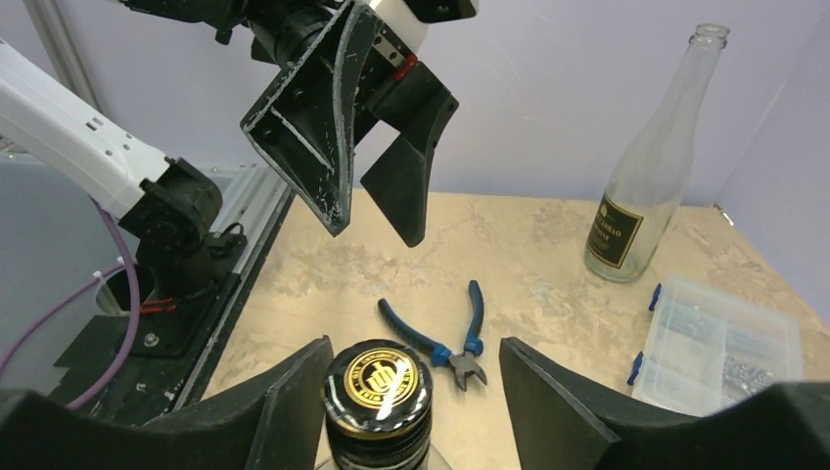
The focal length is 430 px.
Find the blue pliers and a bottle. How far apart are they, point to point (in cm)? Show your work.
Blue pliers: pixel (441, 357), depth ≈ 42.9 cm
Bottle: pixel (649, 178), depth ≈ 46.9 cm
Gap across the image ≈ 29.8 cm
Depth gap = 46.9 - 42.9 = 4.0 cm
Straight-line distance = √(gap across the image² + depth gap²) = √(29.8² + 4.0²) = 30.1 cm
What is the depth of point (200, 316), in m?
0.464
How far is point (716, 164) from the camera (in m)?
0.702
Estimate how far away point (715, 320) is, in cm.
45.3
